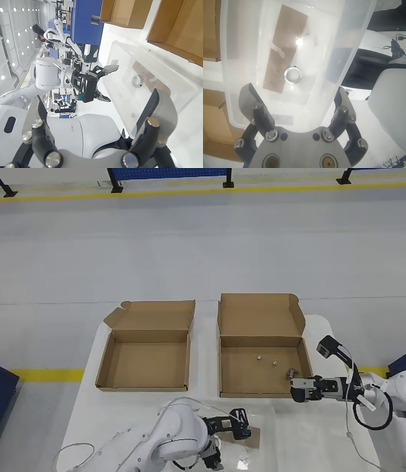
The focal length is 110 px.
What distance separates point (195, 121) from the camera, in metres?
0.252
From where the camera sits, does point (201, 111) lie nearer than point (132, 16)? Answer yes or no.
Yes
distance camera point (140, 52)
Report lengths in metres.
0.363
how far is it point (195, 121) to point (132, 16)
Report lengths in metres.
0.353
